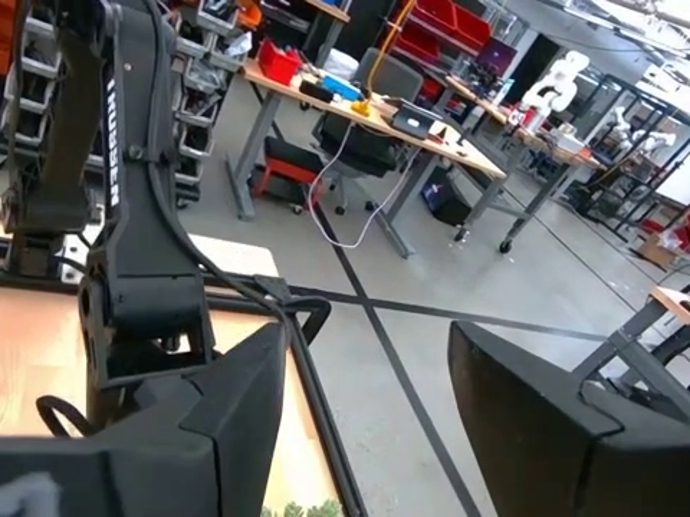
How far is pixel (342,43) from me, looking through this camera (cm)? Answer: About 465.7 cm from the camera.
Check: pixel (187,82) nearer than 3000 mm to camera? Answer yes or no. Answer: Yes
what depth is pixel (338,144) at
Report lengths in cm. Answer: Looks like 290.7 cm.
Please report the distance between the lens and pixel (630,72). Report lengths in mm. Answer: Close to 5247 mm.
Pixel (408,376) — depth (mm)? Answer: It's about 2198 mm away.
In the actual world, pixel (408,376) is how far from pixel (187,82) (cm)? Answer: 167.3 cm
